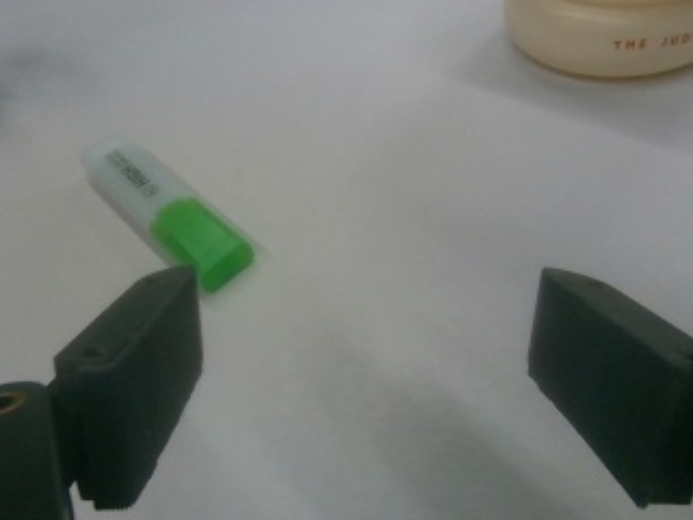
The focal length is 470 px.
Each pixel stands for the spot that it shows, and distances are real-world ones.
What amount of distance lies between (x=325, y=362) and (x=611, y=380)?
0.092m

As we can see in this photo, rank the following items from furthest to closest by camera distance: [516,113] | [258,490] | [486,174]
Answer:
[516,113] → [486,174] → [258,490]

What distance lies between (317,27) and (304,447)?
0.257 metres

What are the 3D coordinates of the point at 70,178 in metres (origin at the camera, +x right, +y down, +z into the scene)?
(-0.143, -0.042, 0.236)

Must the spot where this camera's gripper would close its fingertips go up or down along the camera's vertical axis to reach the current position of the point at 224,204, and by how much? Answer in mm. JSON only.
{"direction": "up", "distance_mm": 33}

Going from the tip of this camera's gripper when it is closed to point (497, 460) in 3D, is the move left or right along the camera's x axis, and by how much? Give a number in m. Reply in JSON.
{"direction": "right", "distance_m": 0.038}

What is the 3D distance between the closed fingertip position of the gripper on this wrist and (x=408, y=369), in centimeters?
4.7

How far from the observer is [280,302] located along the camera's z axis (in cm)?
17.1

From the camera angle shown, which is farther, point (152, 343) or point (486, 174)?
point (486, 174)

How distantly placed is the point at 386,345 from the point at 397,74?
158 mm

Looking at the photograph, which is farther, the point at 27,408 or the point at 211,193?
the point at 211,193

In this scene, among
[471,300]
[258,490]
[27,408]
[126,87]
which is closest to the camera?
[27,408]

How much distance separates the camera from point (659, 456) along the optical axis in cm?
7.0

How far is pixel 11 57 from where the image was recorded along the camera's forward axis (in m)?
0.340

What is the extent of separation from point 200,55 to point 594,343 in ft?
0.966

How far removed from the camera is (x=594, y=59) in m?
0.210

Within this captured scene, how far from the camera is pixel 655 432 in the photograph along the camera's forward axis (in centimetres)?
7.0

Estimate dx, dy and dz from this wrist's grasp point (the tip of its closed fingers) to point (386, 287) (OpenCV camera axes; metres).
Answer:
(0.011, 0.001, 0.056)

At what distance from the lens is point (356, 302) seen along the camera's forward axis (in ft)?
0.547

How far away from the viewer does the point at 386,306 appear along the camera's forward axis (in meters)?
0.164

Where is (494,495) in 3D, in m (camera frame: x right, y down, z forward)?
(0.039, 0.062, 0.124)

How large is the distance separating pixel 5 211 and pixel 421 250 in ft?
0.678

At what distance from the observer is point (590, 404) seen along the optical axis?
0.083 m

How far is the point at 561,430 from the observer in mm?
132

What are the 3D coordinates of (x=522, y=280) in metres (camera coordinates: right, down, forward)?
(0.060, 0.007, 0.163)

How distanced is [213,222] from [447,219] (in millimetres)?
91
